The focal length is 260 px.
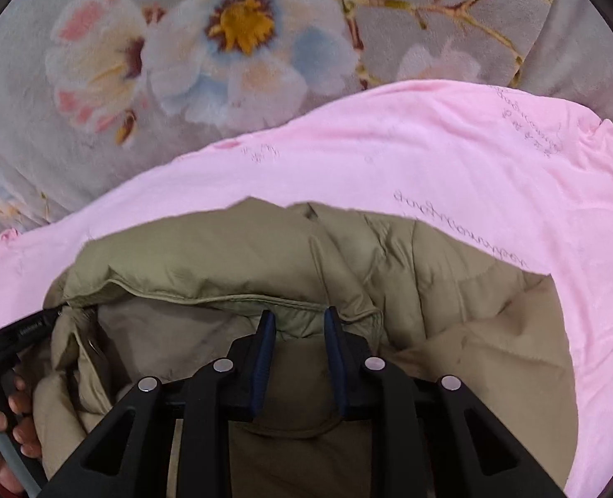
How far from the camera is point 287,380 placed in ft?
0.322

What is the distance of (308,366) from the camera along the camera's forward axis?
4.03 inches

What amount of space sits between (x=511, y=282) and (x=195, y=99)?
323 millimetres

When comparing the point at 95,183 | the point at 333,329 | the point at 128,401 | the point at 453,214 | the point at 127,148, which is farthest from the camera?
the point at 95,183

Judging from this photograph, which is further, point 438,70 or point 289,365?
point 438,70

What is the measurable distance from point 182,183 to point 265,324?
0.211 meters

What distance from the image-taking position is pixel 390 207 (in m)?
0.178

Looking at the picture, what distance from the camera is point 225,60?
19.7 centimetres

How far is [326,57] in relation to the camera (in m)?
0.207

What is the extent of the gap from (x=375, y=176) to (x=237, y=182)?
12.5 cm

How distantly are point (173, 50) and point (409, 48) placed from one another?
0.789 feet

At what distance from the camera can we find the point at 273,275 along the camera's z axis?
4.30 inches

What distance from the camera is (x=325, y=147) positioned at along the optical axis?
0.235 metres

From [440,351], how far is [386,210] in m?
0.112

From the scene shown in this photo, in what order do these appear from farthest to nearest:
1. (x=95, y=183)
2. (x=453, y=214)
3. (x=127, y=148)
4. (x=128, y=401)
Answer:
(x=95, y=183) > (x=127, y=148) > (x=453, y=214) > (x=128, y=401)

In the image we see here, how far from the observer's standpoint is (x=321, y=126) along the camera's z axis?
245mm

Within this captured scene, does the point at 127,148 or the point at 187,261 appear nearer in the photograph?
the point at 187,261

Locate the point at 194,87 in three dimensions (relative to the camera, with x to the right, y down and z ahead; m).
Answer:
(-0.121, -0.176, 0.217)

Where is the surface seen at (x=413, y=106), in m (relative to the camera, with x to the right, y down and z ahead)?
(0.110, -0.145, 0.215)

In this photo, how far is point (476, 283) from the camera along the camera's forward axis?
4.22 inches

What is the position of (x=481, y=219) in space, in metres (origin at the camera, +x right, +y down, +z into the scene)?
(0.129, -0.022, 0.155)

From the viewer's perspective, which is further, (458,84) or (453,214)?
(458,84)

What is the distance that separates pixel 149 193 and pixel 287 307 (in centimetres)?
23.7
